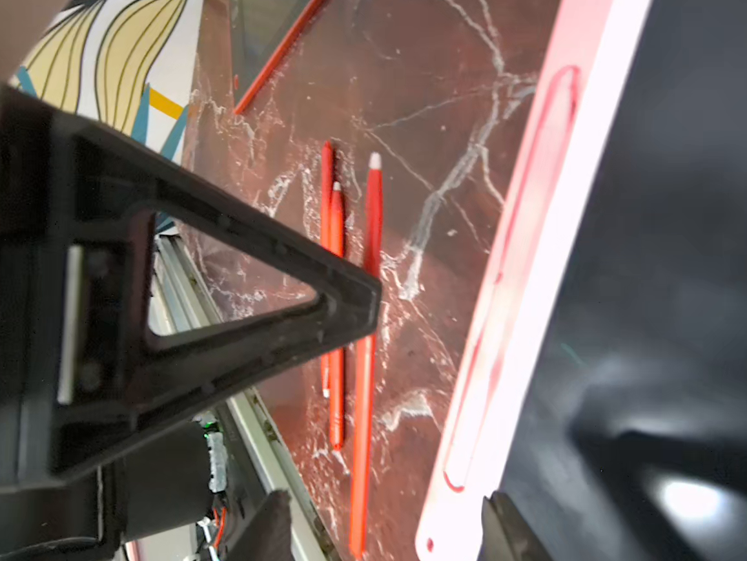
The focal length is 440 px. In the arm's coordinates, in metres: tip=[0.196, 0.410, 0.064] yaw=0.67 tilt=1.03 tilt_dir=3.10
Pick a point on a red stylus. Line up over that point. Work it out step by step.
Red stylus: at (374, 196)
Going straight down, the gripper lands at: (516, 469)
Offset right in the image ~ -0.040 m
Offset up in the image ~ 0.079 m
Image right, in the arm's axes = (cos(yaw), sin(yaw)) = (cos(0.67), sin(0.67)) = (0.784, 0.621)
Image up, in the arm's axes = (-sin(yaw), cos(yaw)) = (-0.621, 0.784)
Move = offset right * image right + offset up * image up = -0.040 * (0.784, 0.621) + 0.079 * (-0.621, 0.784) = (-0.080, 0.037) m
New position = tip + move = (0.196, 0.410) + (-0.080, 0.037) = (0.116, 0.447) m
Distance to move = sqrt((-0.080)**2 + 0.037**2) = 0.088 m
Lined up already (within 0.02 m)? 0.088 >= 0.02, so no
